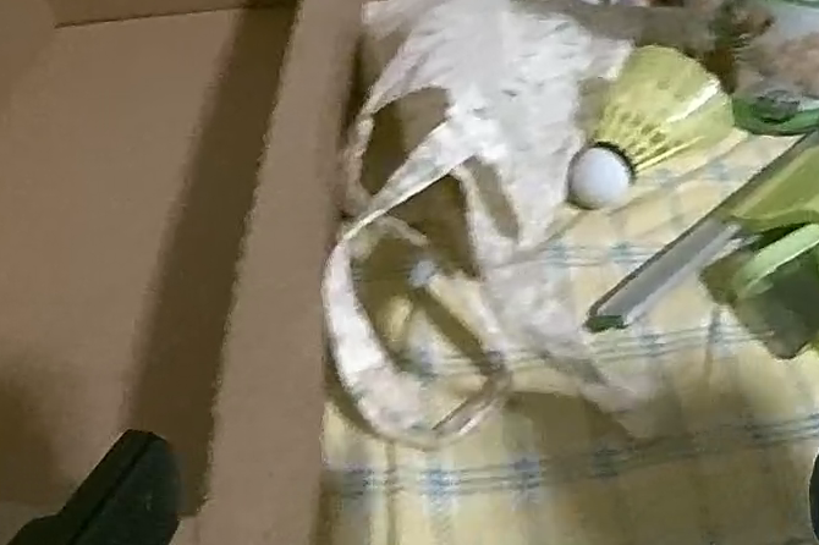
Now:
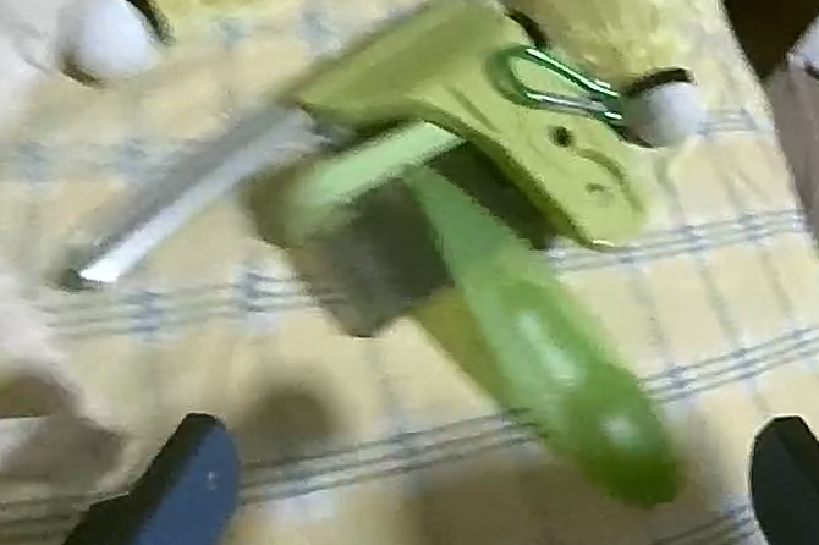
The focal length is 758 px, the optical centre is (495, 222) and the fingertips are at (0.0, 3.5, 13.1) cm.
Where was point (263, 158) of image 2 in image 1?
[712, 252]
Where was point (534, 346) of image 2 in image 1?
out of view
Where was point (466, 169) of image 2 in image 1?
out of view
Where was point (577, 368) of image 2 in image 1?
out of view
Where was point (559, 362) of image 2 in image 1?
out of view
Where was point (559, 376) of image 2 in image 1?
out of view
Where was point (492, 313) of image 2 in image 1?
out of view
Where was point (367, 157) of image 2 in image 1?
[780, 246]
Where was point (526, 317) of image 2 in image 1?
out of view
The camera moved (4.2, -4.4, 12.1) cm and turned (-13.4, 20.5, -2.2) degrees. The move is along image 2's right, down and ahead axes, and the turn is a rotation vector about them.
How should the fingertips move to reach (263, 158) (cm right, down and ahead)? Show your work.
In image 1: (712, 252)
Lens distortion: too large to triangulate
Estimated depth ≈ 20.0 cm
Right of the camera ≈ -6.3 cm
Down from the camera ≈ -1.8 cm
Offset = (right, down, depth) - fingertips = (-6.3, -1.8, 20.0) - (0.0, 3.5, 13.1) = (-6.3, -5.3, 6.9) cm
Between the fingers? no
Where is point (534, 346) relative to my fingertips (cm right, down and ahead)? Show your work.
In image 1: out of view, so can't triangulate
Estimated depth ≈ 19.6 cm
Right of the camera = (x - centre x) × depth / focal length = (534 - 495) × 19.6 / 758 = 1.0 cm
Down from the camera = (y - centre y) × depth / focal length = (346 - 222) × 19.6 / 758 = 3.2 cm
Offset = (right, down, depth) - fingertips = (1.0, 3.2, 19.6) - (0.0, 3.5, 13.1) = (1.0, -0.3, 6.5) cm
Between the fingers? no
